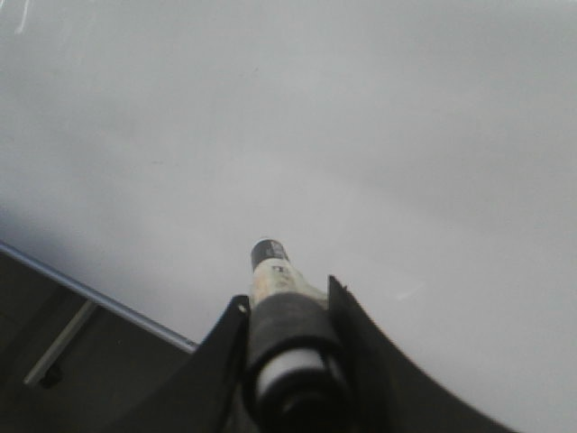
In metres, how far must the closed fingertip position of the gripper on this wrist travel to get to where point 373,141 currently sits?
0.226

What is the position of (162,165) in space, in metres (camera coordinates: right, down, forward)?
(-0.117, -0.038, 0.422)

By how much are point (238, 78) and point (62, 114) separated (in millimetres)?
219

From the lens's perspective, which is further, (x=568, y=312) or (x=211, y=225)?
(x=211, y=225)

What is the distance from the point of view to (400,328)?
36.3 cm

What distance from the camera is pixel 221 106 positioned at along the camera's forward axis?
368 mm

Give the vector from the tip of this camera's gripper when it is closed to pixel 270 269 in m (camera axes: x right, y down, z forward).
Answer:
(-0.008, -0.011, 0.032)

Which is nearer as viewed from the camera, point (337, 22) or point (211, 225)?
point (337, 22)

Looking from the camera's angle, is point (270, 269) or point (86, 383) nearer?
point (270, 269)

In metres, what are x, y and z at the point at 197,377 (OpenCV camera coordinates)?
(-0.015, 0.029, 0.075)

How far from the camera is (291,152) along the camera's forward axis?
0.354 m

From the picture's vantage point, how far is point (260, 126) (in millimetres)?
358

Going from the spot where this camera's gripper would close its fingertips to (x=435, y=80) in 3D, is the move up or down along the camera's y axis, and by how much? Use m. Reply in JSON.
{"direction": "up", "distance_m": 0.112}

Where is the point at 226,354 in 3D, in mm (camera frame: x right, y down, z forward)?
(-11, 27, 82)

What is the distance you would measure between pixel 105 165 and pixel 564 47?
400mm

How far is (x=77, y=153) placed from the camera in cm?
47.0

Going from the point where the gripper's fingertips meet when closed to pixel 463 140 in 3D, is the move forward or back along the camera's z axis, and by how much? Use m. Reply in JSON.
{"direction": "forward", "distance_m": 0.174}

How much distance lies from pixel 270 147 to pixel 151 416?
307 millimetres

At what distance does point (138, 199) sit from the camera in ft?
1.485

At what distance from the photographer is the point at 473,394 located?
0.354 m

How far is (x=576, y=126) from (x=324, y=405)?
10.33 inches

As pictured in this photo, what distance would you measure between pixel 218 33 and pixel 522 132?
226mm

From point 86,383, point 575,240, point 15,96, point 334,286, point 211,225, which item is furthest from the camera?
point 86,383

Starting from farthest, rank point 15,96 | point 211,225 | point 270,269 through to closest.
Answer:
point 15,96 > point 211,225 > point 270,269

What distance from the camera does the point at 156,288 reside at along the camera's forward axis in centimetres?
49.0

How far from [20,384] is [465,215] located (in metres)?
1.268

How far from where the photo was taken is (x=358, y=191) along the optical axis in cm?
33.9
